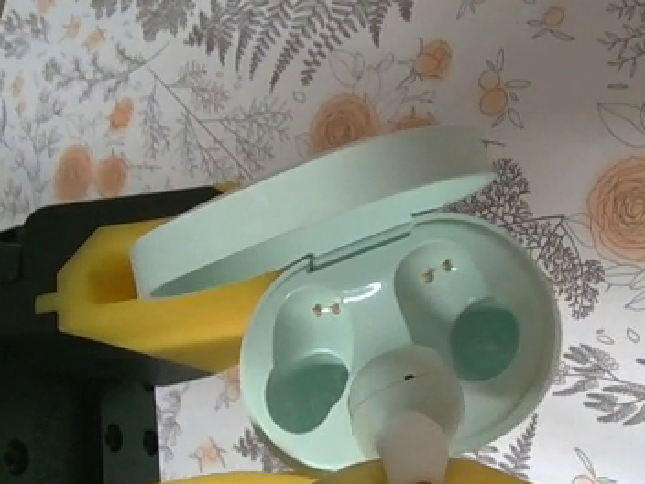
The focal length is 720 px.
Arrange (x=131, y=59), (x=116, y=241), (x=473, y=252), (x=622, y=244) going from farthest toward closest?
1. (x=131, y=59)
2. (x=622, y=244)
3. (x=116, y=241)
4. (x=473, y=252)

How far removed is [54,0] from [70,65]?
61mm

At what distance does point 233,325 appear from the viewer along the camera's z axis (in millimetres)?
143

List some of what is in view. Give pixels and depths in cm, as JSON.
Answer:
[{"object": "mint-white earbud", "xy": [411, 417], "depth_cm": 8.9}, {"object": "case", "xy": [493, 316], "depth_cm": 11.6}]

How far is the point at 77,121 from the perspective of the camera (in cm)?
48.6

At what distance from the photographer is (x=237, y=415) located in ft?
1.20

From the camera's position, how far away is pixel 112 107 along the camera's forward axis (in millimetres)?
465

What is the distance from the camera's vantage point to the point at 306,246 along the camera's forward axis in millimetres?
111

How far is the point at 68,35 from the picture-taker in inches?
20.01

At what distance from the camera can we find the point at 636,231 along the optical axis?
0.25 meters

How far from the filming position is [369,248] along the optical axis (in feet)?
0.41

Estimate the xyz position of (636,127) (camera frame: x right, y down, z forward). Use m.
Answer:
(0.118, -0.043, 0.257)

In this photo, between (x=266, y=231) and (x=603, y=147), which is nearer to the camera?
(x=266, y=231)

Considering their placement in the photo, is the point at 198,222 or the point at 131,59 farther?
the point at 131,59

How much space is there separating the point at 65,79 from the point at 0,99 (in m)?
0.08

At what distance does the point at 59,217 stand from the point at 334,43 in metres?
0.24

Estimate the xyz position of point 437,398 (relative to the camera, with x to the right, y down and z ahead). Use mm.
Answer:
(14, 20, 89)
